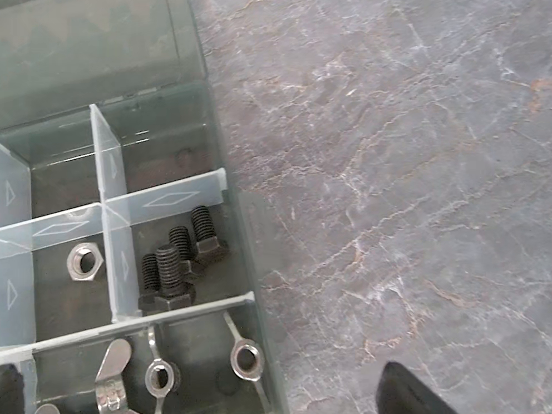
Operator: Along the viewing direction, how far away is point x=154, y=7, in inches? A rough figure will do. Leave out the unit.
Robot: 12
Operator: Please identify which of point x=208, y=387 and point x=72, y=10 is nearest the camera.
Robot: point x=208, y=387
Operator: Say whether point x=230, y=111 is located less than 30 inches from the camera that shot this. (Y/N)
Robot: Y
Operator: I'd like the distance from the camera to point x=271, y=106. Give it in inches. A rough figure will do. Leave out the unit.
Robot: 11
Operator: Range to point x=240, y=103, in inches? A rough figure will do. Leave out the unit.
Robot: 11
Operator: Quick one: depth of point x=227, y=93, in inches? A rough figure will do. Leave out the unit.
Robot: 11
